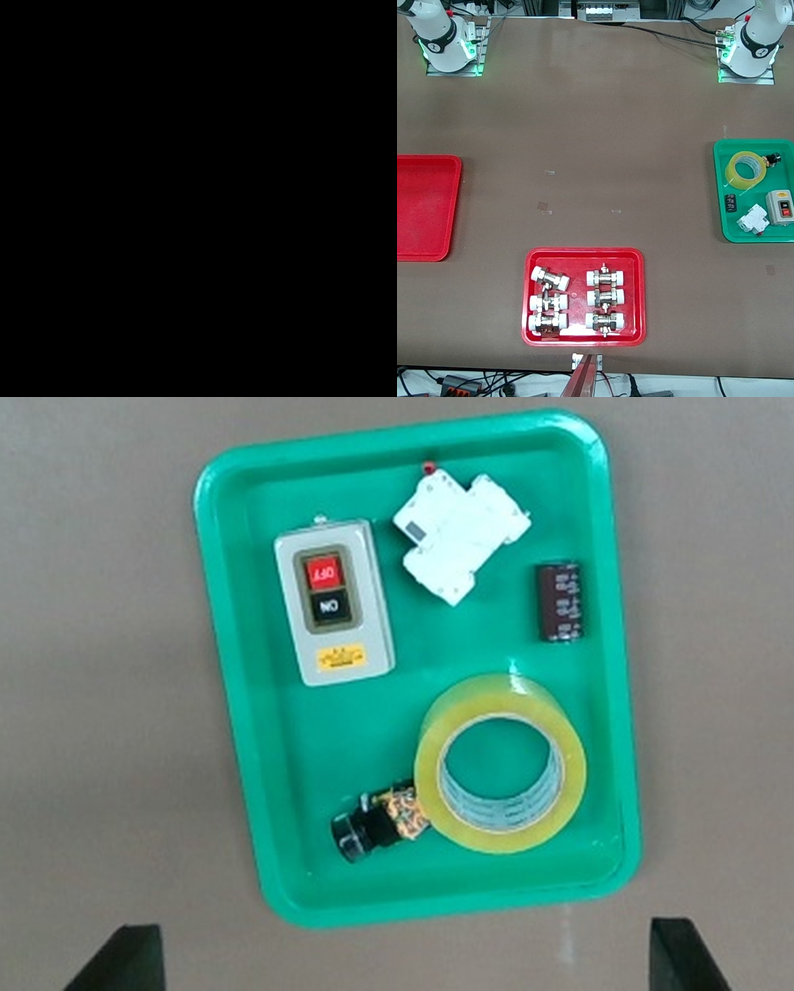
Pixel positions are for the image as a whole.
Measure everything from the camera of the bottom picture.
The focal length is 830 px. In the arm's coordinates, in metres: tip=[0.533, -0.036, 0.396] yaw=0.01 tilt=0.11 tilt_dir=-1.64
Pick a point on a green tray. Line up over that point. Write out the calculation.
Green tray: at (255, 515)
Spot straight below the gripper: (451, 607)
Error right in the picture ≈ -0.129 m
Error up in the picture ≈ 0.059 m
Picture right, in the arm's axes = (cos(yaw), sin(yaw)) = (cos(0.01), sin(0.01)) = (1.000, 0.010)
Picture up, in the arm's axes = (-sin(yaw), cos(yaw)) = (-0.010, 1.000)
Move = error right × picture right + error up × picture up = -0.129 × (1.000, 0.010) + 0.059 × (-0.010, 1.000) = (-0.130, 0.058) m
New position = tip + move = (0.533, -0.036) + (-0.130, 0.058) = (0.403, 0.022) m
Length of the move = √((-0.130)² + 0.058²) = 0.142 m
Already lined up (within 0.02 m)? 0.142 ≥ 0.02, so no
